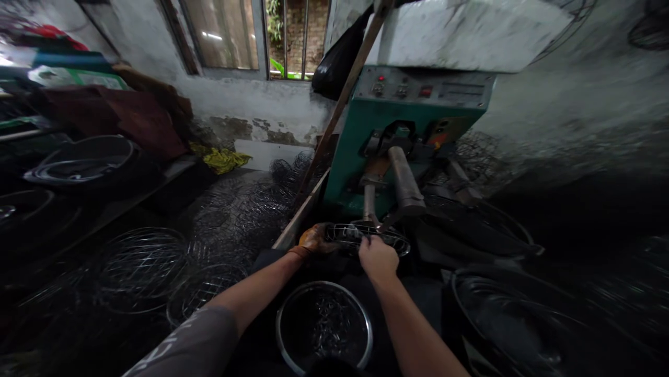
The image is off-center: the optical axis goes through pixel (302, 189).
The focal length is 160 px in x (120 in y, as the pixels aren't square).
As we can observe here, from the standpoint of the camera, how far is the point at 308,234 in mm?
481

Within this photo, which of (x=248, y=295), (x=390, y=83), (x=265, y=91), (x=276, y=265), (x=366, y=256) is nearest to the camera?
(x=248, y=295)

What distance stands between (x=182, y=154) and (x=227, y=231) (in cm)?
87.9

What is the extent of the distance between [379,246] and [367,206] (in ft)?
0.827

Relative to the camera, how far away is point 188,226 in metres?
1.113

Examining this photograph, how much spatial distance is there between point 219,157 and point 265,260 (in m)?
1.351

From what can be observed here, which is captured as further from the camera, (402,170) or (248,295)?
(402,170)

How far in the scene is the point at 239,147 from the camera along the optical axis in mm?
1566

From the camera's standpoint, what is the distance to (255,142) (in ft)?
4.984

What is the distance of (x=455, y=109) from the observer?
0.445 meters

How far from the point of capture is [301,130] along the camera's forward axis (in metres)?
1.286

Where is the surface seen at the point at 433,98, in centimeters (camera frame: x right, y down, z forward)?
(36.4, -33.4, 45.3)

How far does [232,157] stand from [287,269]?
4.731ft

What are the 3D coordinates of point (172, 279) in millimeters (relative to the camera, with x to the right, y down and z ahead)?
(-478, 443, 599)

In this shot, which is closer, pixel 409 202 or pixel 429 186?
pixel 409 202

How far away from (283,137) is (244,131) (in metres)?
0.344

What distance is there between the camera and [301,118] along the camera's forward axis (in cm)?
121.6

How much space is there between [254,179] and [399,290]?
146.3 centimetres

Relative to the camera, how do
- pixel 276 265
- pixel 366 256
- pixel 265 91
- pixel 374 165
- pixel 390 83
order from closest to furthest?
pixel 366 256, pixel 276 265, pixel 390 83, pixel 374 165, pixel 265 91

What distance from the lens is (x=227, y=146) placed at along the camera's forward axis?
1591 millimetres

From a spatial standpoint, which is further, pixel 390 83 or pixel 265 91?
pixel 265 91

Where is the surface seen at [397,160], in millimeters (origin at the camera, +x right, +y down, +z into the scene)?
(246, -96, 421)

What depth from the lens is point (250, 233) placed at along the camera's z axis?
0.976 meters
